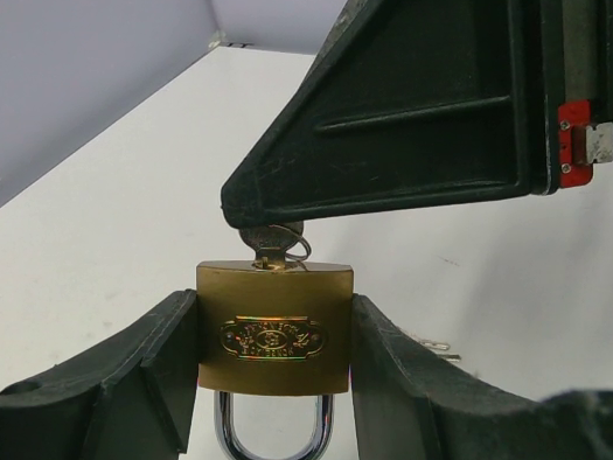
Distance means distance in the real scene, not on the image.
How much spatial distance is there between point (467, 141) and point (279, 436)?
22.9cm

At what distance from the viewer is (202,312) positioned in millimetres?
135

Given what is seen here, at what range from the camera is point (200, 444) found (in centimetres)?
28.6

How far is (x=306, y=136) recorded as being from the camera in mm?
127

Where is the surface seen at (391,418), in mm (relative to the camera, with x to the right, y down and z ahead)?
(17, 37, 88)

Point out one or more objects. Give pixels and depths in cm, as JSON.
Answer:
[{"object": "padlock", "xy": [274, 340], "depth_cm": 13.3}, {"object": "key", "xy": [277, 245], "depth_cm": 13.9}]

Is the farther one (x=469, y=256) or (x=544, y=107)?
(x=469, y=256)

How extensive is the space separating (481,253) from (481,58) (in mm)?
265

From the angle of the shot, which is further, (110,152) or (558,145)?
(110,152)

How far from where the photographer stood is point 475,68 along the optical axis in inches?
4.75

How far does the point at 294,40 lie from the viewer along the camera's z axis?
0.76 meters

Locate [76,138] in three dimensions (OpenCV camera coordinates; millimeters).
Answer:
(-318, -127, 623)

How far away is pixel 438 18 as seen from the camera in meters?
0.12

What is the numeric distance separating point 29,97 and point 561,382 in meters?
0.63

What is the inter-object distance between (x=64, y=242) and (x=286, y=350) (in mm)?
404

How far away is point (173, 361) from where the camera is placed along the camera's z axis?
11.1 centimetres

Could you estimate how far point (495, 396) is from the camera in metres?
0.07

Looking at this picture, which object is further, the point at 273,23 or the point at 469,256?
the point at 273,23
